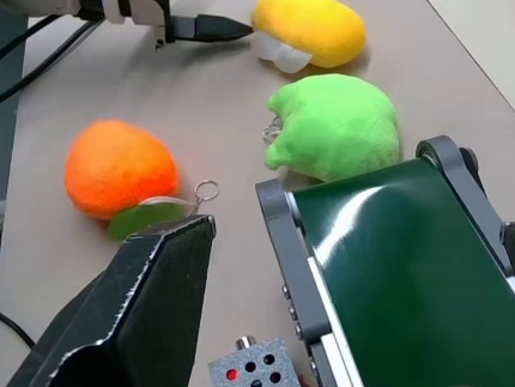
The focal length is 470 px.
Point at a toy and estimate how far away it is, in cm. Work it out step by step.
Pixel: (307, 26)
Edges: (254, 29), (364, 29)
Apparent span = 364 - 254 = 110 px
Physical span: about 9.4 cm
Depth = focal length * physical span / apparent span = 470 * 9.4 / 110 = 40.2 cm
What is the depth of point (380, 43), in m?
0.43
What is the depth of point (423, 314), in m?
0.22
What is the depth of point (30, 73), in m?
0.41
